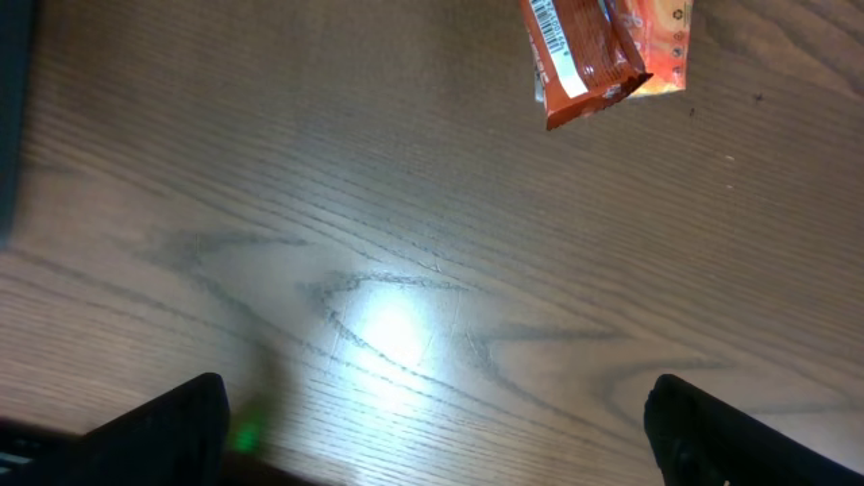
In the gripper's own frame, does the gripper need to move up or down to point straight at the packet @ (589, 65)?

Up

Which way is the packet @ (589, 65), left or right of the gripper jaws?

Right

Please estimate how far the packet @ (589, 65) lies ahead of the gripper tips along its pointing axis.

Approximately 13.9 cm

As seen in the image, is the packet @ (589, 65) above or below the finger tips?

Above

